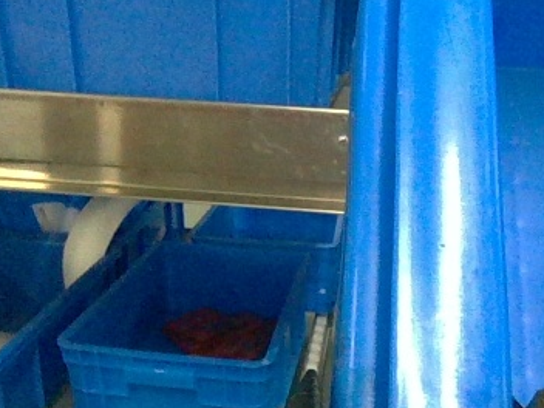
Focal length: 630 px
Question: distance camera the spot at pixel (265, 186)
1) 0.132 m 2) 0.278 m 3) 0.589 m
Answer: 3

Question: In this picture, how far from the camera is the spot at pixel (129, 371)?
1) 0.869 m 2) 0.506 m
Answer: 1

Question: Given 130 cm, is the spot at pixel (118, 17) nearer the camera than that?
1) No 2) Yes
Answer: 2

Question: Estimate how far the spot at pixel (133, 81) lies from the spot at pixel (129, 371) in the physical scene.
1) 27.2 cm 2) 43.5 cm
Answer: 2

